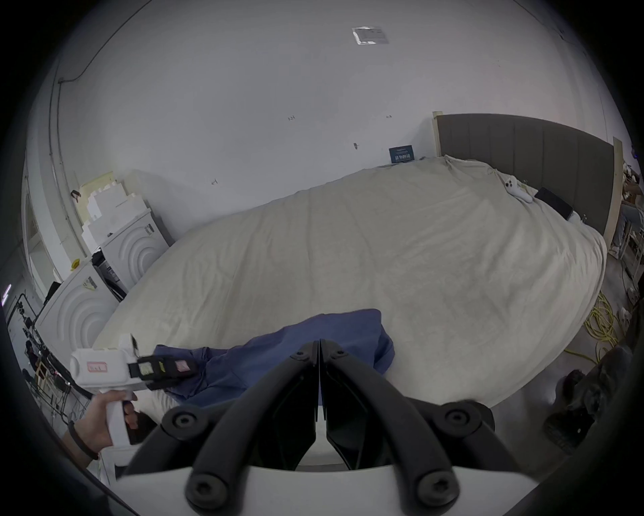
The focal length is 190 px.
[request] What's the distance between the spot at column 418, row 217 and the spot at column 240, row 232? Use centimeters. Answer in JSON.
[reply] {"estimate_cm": 69.4}
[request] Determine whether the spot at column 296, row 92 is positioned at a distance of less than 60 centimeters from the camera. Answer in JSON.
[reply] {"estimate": false}
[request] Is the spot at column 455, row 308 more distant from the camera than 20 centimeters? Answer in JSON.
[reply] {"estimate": true}
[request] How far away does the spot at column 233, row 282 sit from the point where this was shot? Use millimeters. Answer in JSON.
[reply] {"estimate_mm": 479}
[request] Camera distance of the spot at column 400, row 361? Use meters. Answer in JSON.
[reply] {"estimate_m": 0.224}
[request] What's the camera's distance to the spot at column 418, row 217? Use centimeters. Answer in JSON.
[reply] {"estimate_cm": 48.7}
